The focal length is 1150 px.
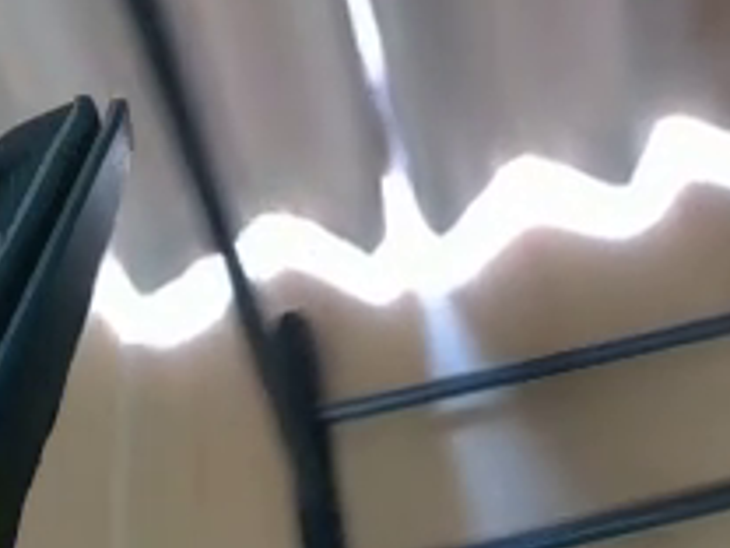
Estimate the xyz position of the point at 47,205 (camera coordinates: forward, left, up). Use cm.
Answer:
(14.1, 3.8, 0.9)

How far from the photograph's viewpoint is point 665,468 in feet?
3.037

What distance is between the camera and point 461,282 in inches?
42.65

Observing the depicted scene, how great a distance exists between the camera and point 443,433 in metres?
0.985

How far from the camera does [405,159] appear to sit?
103.4cm

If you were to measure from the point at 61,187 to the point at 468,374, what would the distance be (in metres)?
0.871

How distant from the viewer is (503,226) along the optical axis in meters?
1.106

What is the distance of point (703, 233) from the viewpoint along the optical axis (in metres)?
1.064

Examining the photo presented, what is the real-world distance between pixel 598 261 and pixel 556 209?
72mm

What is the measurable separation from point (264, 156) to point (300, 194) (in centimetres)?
5.2

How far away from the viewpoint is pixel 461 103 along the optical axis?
100.5 centimetres

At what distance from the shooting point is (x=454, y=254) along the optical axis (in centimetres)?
110.0

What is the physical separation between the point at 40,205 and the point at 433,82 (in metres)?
0.855

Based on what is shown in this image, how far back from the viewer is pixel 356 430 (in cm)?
100.1

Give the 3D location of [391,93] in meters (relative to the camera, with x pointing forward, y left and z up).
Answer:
(0.972, -0.023, 0.155)

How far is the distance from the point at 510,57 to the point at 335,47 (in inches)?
6.46

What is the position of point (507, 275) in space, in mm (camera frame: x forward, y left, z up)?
(1079, -134, 1)

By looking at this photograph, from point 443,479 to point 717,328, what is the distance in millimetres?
270
